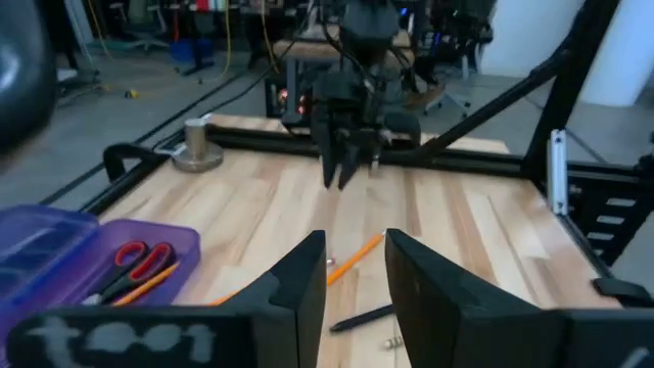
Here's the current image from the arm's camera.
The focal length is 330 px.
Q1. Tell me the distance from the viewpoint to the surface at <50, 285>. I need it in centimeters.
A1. 35.7cm

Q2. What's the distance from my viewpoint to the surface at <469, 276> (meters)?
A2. 0.072m

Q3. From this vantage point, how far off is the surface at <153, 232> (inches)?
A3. 17.0in

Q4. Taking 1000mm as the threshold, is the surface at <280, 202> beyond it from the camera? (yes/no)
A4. no

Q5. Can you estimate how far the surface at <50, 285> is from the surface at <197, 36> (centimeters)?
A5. 428.4cm

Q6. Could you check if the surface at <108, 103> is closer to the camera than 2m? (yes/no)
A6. no

